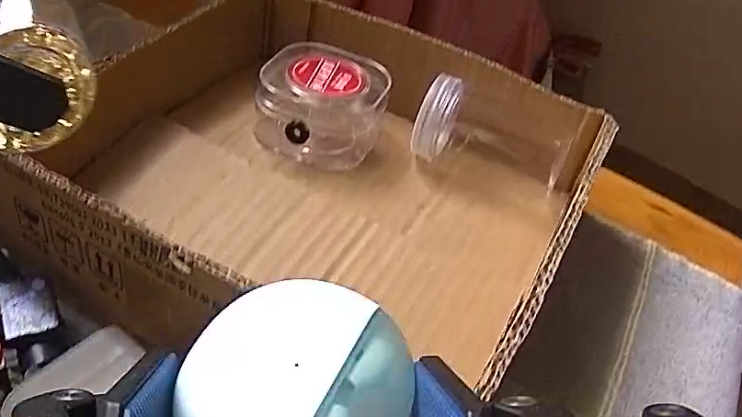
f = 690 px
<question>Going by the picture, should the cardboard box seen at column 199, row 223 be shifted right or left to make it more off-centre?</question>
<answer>left</answer>
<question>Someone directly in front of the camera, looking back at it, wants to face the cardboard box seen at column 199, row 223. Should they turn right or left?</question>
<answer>right</answer>
